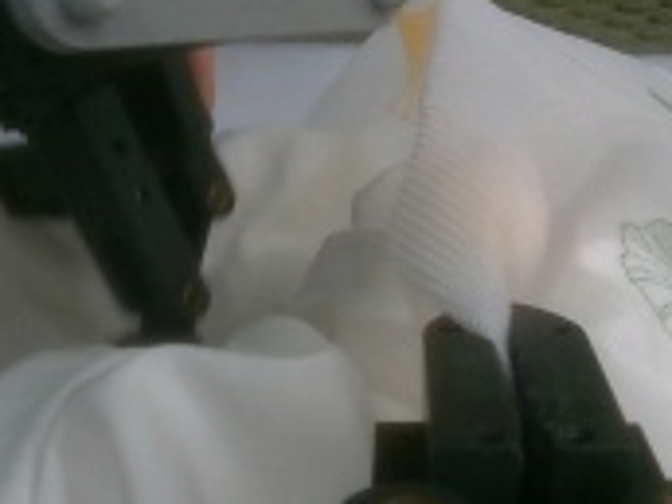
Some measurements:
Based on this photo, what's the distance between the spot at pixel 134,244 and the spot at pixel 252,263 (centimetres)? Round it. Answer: approx. 4 cm
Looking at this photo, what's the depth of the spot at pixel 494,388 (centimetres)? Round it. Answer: approx. 9 cm
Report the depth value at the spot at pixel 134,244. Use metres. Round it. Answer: approx. 0.16 m
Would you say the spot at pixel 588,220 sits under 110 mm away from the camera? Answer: no
